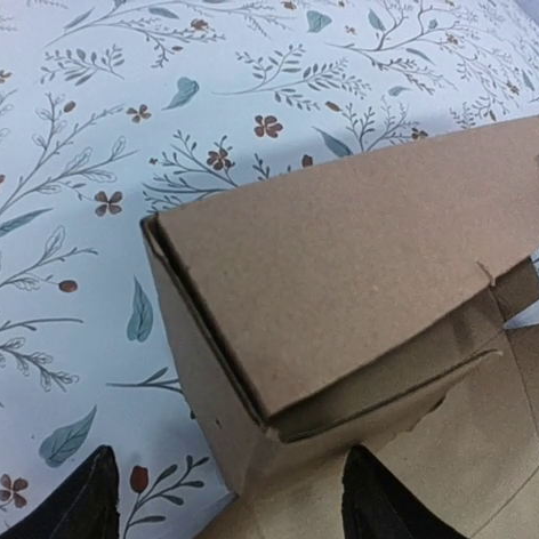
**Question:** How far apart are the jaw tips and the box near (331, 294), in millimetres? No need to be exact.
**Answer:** About 58 millimeters straight-line.

